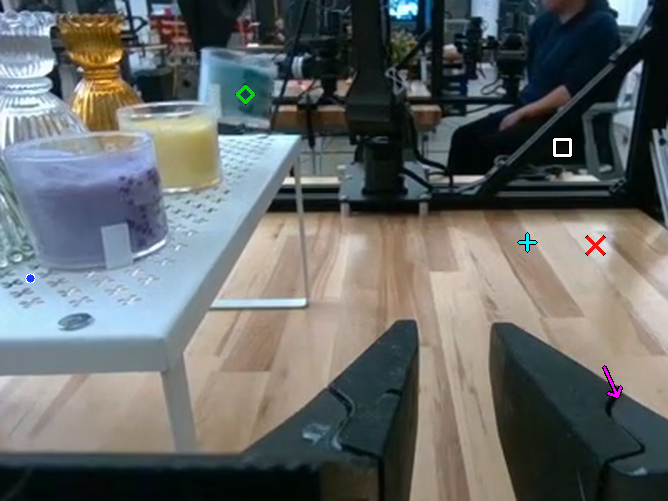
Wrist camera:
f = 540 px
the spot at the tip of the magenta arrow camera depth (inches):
3
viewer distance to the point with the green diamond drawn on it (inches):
15
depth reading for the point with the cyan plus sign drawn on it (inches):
25
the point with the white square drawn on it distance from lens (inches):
31
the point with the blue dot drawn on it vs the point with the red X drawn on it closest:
point with the blue dot drawn on it
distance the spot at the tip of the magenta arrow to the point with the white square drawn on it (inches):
32
